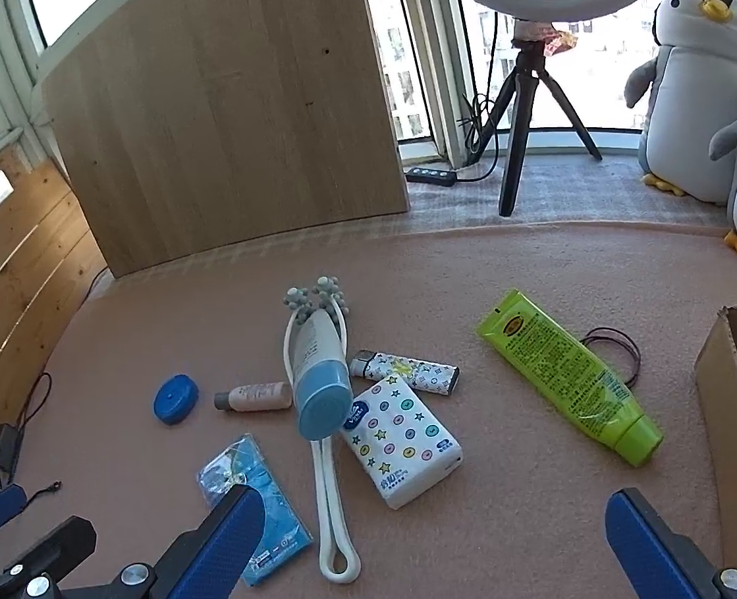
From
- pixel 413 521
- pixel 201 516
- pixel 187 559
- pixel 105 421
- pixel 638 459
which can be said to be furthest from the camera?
pixel 105 421

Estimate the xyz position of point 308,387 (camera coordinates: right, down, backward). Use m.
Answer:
(-0.036, 0.050, -0.233)

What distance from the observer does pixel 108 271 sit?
0.704 meters

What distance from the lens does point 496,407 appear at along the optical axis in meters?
0.256

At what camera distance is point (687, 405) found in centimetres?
20.6

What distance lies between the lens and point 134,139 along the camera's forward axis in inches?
19.20

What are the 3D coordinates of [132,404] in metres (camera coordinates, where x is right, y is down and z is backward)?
(-0.266, 0.101, -0.386)

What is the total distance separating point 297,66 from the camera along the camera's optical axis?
397 millimetres

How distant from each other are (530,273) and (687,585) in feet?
1.038

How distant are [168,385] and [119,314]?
0.270 metres

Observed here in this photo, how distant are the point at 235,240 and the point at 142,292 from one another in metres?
0.177

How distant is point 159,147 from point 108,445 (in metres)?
0.384

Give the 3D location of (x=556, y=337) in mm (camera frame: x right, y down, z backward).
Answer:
(126, 23, -252)

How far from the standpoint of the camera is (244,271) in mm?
489

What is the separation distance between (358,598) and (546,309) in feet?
0.832

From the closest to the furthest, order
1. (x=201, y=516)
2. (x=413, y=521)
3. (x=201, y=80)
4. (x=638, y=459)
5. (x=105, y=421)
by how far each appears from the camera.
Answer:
(x=638, y=459)
(x=413, y=521)
(x=201, y=516)
(x=105, y=421)
(x=201, y=80)

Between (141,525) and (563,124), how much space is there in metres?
0.679

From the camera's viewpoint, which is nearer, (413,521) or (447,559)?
(447,559)

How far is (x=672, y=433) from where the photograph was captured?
0.197 m

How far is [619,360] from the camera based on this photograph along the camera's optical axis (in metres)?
0.249

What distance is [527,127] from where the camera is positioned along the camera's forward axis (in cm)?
38.1

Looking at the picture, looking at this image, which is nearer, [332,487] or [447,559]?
[447,559]

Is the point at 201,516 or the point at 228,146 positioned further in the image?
the point at 228,146
